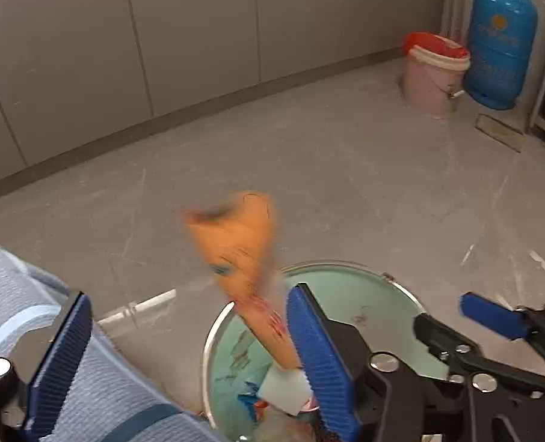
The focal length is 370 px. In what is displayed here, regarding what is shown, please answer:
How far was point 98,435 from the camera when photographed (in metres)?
0.15

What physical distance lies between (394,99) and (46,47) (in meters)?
1.24

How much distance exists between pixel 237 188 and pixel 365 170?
1.280 ft

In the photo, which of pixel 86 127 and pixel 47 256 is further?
pixel 86 127

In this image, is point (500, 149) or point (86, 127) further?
point (500, 149)

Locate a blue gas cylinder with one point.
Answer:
[500, 34]

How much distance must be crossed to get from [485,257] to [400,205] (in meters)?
0.29

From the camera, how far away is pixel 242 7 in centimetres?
101.7

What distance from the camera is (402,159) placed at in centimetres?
113.2

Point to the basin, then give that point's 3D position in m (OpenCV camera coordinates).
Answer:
(359, 286), at (0.089, 0.066, 0.365)

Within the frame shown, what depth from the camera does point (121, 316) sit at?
731 millimetres

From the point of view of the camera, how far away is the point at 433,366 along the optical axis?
1.009ft

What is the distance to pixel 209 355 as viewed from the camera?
0.929 ft

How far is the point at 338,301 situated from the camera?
391mm

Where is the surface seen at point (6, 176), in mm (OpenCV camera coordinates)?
(-780, -129, 893)

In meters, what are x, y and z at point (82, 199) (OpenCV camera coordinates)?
(-0.536, -0.060, 0.957)

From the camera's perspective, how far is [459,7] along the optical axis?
1461 millimetres

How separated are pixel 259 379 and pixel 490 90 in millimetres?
1518

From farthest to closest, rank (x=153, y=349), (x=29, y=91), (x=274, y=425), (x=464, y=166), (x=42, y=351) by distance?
(x=464, y=166)
(x=29, y=91)
(x=153, y=349)
(x=274, y=425)
(x=42, y=351)

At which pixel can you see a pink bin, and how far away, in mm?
(431,70), 1167 mm
